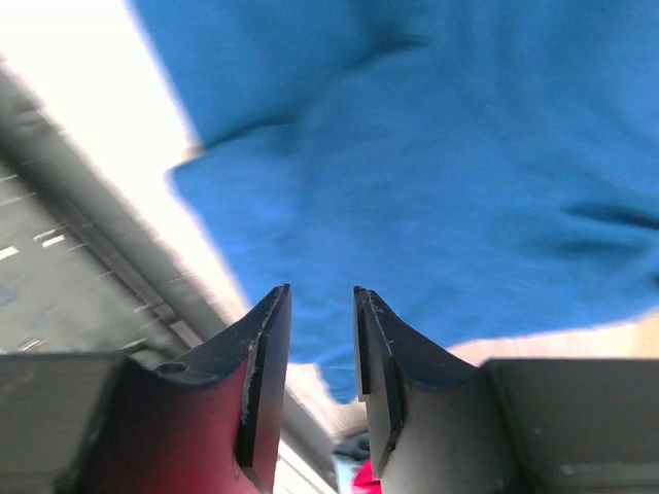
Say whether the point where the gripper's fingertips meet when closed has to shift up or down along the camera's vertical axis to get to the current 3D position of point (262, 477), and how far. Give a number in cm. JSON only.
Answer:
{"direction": "down", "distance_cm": 2.9}

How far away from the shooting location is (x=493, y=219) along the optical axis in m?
0.20

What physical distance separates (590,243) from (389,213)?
99 millimetres

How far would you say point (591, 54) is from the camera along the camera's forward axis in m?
0.15

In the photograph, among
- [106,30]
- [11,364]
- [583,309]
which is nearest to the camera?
[11,364]

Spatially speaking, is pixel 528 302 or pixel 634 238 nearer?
pixel 634 238

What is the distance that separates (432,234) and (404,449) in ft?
0.52

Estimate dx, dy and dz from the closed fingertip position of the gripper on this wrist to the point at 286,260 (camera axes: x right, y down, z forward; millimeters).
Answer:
(-21, -10, 69)

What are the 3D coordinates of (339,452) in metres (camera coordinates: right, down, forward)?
(0.007, 0.188, 0.366)

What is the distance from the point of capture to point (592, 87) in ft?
0.51

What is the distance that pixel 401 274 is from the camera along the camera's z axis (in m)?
0.22

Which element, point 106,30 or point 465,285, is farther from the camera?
point 465,285

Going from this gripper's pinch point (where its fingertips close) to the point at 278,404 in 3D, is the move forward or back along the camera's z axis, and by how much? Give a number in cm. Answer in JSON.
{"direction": "back", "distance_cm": 4.7}

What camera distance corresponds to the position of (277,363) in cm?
10.1

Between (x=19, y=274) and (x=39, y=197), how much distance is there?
55 millimetres

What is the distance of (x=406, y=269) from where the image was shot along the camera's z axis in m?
0.22

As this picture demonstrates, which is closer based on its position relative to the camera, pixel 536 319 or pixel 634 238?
pixel 634 238

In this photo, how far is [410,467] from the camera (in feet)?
0.20

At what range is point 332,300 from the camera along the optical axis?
23.8 centimetres

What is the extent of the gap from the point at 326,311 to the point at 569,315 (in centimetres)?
13.8

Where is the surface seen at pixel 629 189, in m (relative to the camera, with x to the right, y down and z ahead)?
(0.136, -0.026, 0.181)

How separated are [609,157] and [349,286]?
13.8cm

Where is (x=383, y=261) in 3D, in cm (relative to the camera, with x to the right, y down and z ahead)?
(2.8, 0.8, 21.8)

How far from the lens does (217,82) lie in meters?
0.16

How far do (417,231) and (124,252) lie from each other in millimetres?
161

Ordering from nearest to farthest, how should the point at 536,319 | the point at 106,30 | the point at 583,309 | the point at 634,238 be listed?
1. the point at 106,30
2. the point at 634,238
3. the point at 583,309
4. the point at 536,319

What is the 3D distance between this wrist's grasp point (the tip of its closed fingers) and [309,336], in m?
0.12
